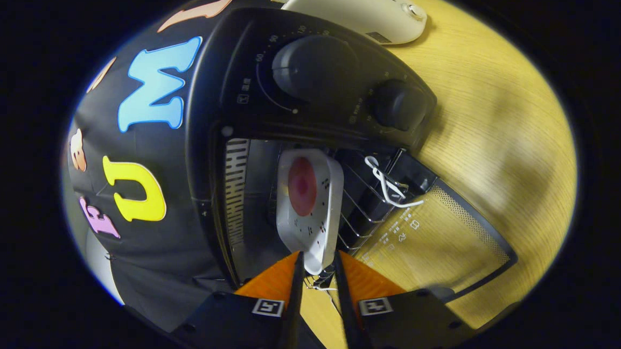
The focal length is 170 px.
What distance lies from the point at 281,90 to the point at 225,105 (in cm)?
2.9

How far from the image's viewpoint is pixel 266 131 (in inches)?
3.45

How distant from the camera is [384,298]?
0.194ft

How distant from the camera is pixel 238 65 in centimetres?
6.1

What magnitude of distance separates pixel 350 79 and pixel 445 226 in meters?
0.159

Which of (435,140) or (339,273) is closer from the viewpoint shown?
(339,273)

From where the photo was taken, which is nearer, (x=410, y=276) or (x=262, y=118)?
(x=262, y=118)

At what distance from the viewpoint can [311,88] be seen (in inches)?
3.05

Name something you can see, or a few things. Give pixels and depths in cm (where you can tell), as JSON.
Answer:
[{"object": "wooden table", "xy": [489, 119]}, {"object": "rack", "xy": [363, 200], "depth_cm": 16.3}, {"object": "toaster oven", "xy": [274, 93], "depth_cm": 7.6}]

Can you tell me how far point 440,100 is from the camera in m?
0.128

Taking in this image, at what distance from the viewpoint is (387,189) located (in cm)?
13.3

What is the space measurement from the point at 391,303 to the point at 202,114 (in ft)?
0.465

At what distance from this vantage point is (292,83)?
2.81 inches

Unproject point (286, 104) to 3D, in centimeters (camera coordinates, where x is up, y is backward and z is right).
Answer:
(4.2, -8.2, -1.3)

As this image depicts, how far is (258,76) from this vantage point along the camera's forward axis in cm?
6.8

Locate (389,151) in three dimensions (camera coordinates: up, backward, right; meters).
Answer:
(0.023, -0.135, 0.066)

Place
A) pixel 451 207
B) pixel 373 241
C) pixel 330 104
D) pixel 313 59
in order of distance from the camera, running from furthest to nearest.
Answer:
pixel 373 241
pixel 451 207
pixel 330 104
pixel 313 59
